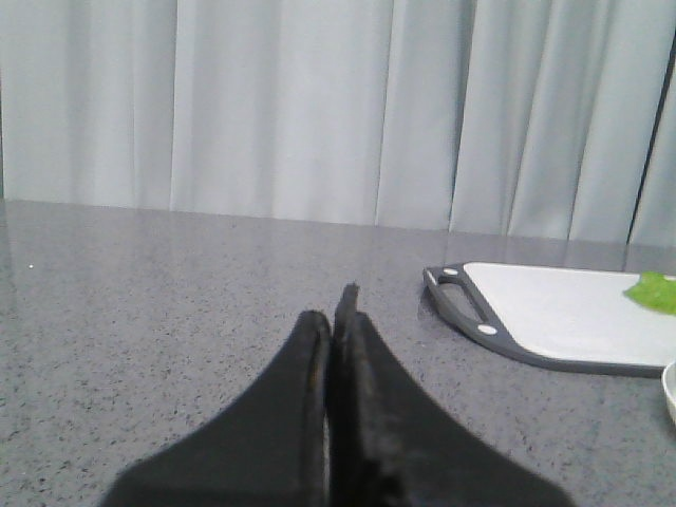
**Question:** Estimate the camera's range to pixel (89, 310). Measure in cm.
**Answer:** Approximately 42.7cm.

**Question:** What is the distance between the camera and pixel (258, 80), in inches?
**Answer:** Roughly 29.4in from the viewpoint.

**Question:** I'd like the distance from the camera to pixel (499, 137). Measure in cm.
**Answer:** 76.9cm or so.

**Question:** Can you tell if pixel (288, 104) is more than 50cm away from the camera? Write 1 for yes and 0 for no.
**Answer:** 1

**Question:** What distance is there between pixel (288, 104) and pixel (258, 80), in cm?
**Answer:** About 5.4cm, straight-line.

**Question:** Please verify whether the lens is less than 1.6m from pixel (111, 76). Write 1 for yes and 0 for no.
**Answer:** 1

